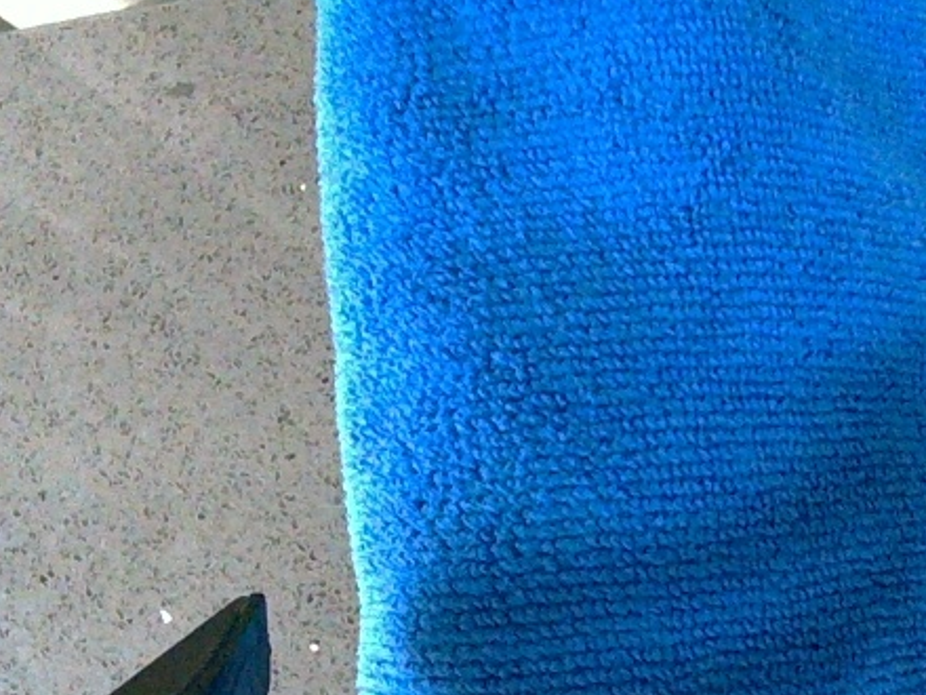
* **forward gap from the jaw tips along the approach axis to the towel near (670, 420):** 0.7 inches.
* **pre-approach TCP alignment for the towel:** Right 0.4 inches; up 0.8 inches.
